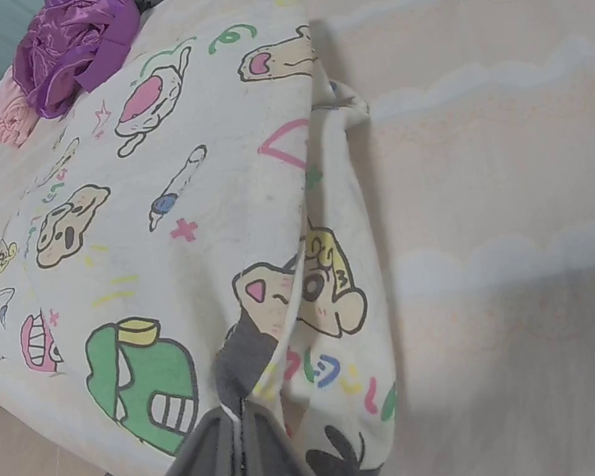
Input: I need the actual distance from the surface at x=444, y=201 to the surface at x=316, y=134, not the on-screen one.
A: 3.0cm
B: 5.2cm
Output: B
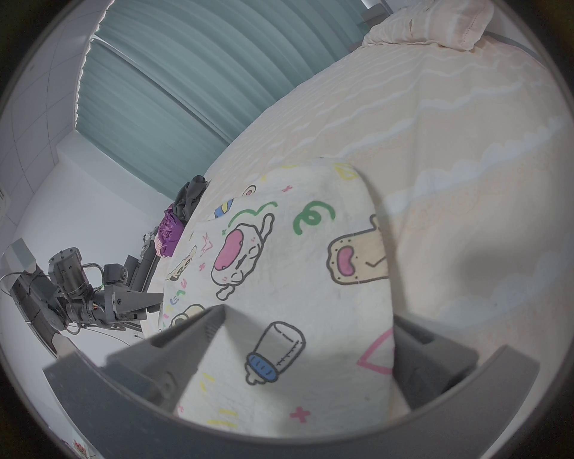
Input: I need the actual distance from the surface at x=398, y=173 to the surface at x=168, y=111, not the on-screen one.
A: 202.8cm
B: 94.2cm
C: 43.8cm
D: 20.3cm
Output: A
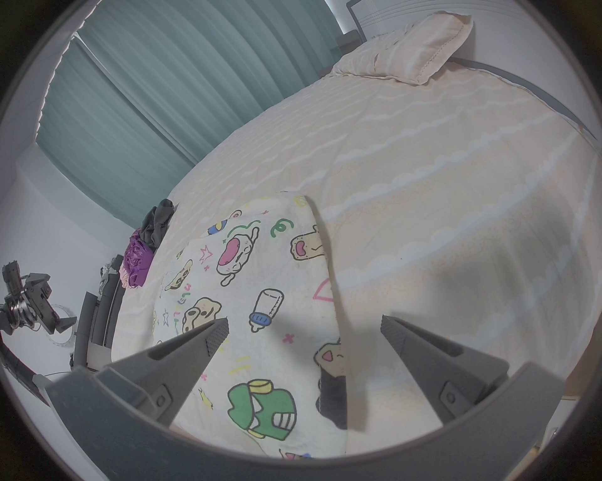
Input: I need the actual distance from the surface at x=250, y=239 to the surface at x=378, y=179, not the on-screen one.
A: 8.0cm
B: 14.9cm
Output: B
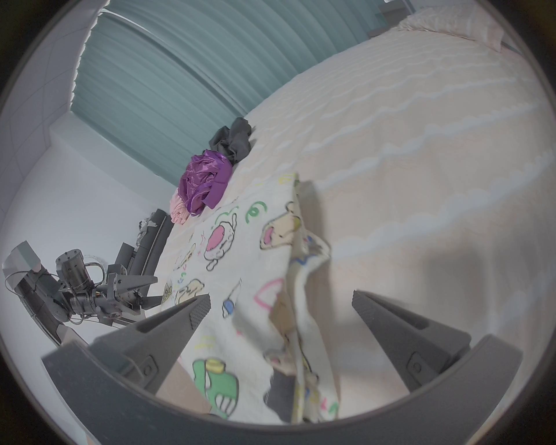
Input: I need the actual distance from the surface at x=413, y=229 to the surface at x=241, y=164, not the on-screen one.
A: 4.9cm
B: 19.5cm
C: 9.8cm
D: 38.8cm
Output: D
